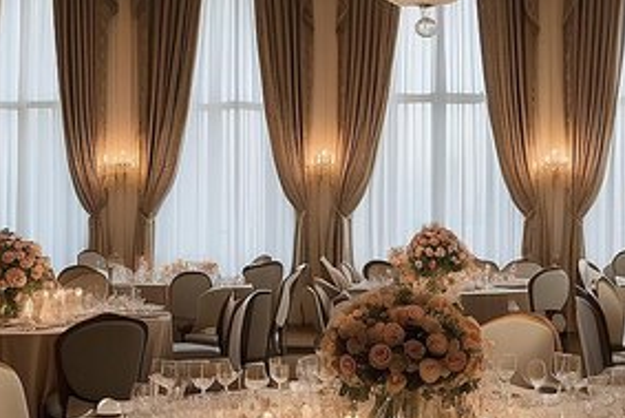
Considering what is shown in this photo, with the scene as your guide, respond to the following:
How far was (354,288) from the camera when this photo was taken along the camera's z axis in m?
8.99

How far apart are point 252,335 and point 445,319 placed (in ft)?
14.4

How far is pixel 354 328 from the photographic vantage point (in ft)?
9.70

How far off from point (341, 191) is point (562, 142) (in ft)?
7.68

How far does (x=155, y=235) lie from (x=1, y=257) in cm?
521

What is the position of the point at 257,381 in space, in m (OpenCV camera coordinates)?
(-0.19, 0.62, 3.88)

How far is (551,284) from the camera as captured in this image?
892cm

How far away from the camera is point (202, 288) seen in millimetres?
8931

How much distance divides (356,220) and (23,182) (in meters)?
3.55

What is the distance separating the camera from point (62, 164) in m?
11.5

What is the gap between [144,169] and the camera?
36.7ft

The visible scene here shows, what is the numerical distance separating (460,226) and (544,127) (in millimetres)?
1369

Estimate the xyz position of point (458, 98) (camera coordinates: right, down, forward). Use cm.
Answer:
(154, -117, 1100)

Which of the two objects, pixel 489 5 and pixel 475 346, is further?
pixel 489 5

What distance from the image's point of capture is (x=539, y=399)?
345 centimetres

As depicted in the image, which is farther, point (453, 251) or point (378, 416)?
point (453, 251)

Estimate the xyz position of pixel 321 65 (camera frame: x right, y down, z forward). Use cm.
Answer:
(10, -150, 1097)

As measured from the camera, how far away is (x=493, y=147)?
10.9m

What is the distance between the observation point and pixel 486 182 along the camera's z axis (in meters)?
10.9

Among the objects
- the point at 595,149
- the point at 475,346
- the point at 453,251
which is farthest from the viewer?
the point at 595,149

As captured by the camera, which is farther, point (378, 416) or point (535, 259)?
point (535, 259)

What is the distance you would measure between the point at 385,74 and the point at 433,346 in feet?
26.7

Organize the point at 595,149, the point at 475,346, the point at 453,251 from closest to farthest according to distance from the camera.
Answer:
1. the point at 475,346
2. the point at 453,251
3. the point at 595,149
